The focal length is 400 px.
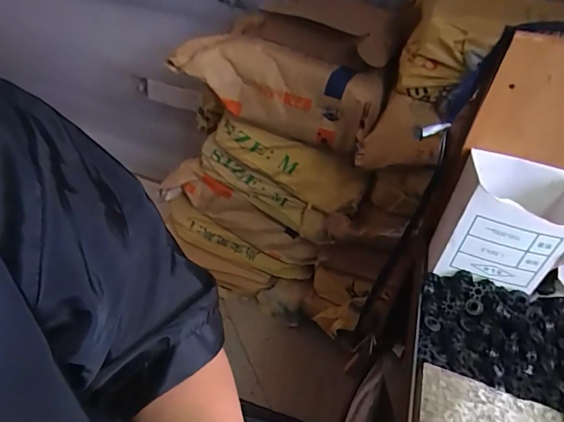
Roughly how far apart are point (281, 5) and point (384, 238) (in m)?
0.87

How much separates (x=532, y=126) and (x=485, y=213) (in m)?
0.12

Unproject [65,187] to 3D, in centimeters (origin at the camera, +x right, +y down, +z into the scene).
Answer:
(-11.1, -1.2, 20.5)

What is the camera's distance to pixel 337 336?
4.105ft

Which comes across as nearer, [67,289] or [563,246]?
[67,289]

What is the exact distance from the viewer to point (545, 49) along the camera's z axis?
40.0cm

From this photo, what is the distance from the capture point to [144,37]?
1656 mm

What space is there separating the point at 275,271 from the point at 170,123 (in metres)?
1.05

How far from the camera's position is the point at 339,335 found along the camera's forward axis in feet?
4.07

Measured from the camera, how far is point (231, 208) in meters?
1.32

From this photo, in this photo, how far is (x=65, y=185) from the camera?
0.21 metres

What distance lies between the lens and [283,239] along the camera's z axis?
4.292 feet

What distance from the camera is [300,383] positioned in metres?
1.30

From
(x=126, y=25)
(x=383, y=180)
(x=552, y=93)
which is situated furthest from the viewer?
(x=126, y=25)

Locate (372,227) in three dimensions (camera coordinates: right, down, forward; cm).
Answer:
(24.6, 4.4, 108.7)

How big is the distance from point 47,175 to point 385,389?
741 mm

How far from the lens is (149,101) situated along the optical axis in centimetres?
193.8

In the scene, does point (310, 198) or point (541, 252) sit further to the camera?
point (310, 198)

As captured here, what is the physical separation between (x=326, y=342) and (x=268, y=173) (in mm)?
626

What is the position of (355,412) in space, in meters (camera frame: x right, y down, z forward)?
(0.143, 0.392, 0.779)

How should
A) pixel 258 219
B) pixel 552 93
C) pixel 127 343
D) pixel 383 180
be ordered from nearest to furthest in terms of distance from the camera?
pixel 127 343 → pixel 552 93 → pixel 383 180 → pixel 258 219

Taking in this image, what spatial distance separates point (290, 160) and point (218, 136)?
0.757ft
